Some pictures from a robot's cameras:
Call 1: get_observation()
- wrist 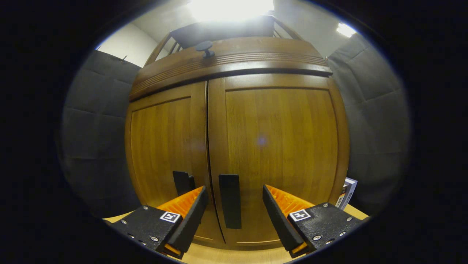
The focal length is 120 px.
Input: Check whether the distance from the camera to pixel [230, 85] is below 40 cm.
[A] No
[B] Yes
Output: B
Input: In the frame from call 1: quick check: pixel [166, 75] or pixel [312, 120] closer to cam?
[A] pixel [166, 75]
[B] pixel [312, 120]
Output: B
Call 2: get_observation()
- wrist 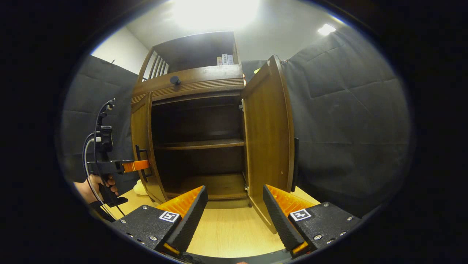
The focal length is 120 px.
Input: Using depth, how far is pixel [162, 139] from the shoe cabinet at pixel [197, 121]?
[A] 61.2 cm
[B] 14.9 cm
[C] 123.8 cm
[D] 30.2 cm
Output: D
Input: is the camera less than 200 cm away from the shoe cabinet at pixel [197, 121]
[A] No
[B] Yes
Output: B
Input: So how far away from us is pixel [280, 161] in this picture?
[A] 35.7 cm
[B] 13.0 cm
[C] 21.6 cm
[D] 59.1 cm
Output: C
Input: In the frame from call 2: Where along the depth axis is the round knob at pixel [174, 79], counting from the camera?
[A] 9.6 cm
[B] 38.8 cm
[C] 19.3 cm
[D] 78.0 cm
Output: B
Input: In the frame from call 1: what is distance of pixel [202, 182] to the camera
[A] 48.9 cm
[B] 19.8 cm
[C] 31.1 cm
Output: B
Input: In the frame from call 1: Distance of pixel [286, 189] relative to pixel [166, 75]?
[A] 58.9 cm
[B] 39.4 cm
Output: B
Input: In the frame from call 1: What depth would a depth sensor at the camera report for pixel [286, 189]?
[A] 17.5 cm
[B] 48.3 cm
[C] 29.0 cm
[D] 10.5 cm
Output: A
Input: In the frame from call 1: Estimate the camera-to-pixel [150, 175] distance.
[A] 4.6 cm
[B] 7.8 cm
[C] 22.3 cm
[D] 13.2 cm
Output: C
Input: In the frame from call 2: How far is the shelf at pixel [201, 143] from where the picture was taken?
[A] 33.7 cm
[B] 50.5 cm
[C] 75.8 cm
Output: B
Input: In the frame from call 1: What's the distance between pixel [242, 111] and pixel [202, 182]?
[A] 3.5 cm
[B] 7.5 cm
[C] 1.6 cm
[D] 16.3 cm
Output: D
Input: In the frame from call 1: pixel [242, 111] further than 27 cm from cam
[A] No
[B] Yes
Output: A
